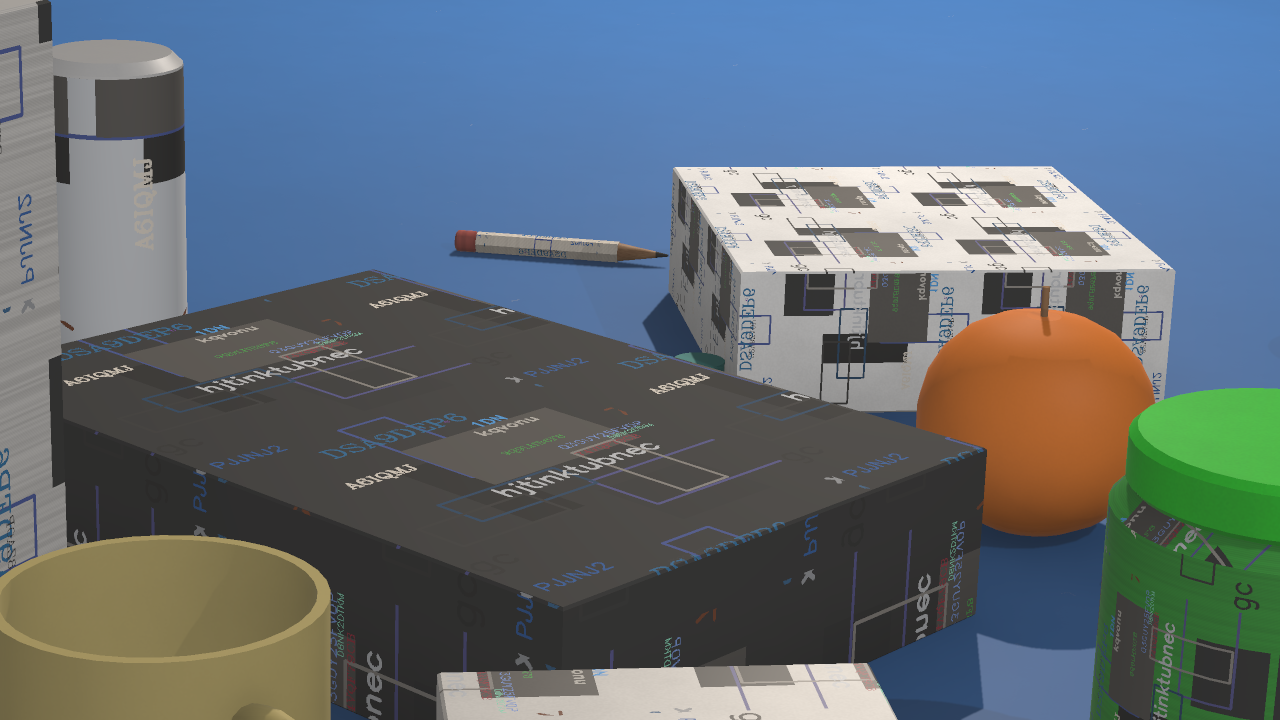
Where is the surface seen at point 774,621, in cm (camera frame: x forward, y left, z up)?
(82.3, -3.9, -7.5)

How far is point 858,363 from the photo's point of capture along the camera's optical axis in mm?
1091

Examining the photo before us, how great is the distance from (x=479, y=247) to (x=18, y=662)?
26.93 inches

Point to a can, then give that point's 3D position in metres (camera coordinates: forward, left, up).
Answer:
(119, 185), at (1.031, 0.187, 0.063)

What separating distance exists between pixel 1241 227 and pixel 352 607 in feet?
2.321

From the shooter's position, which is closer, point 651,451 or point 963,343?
point 651,451

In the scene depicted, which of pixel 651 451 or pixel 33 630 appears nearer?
pixel 33 630

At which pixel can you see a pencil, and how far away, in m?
[550, 247], 1.295 m

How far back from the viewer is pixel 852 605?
85.1 cm

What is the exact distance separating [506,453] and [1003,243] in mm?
326

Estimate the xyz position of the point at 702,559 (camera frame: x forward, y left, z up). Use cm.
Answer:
(79.1, -1.7, -5.5)

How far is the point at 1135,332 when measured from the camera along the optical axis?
1.104 metres

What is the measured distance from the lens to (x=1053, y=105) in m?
1.656

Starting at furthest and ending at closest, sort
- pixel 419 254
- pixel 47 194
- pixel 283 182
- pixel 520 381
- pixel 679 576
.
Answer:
pixel 283 182
pixel 419 254
pixel 520 381
pixel 679 576
pixel 47 194

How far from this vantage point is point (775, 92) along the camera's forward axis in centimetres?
166.6

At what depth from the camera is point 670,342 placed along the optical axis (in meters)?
1.179

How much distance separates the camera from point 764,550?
0.812 m

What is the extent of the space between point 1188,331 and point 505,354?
377 millimetres

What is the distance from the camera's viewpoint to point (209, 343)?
96.6 cm
